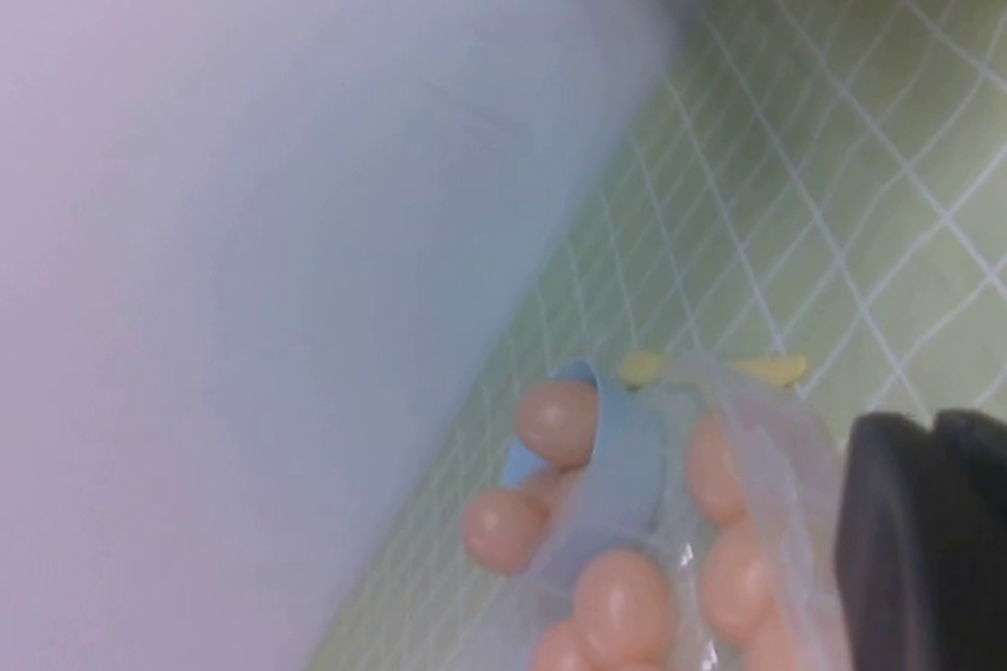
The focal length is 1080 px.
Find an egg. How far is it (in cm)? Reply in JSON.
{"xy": [623, 601], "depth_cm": 46.6}
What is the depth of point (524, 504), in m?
0.542
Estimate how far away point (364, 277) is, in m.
0.758
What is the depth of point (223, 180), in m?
0.699
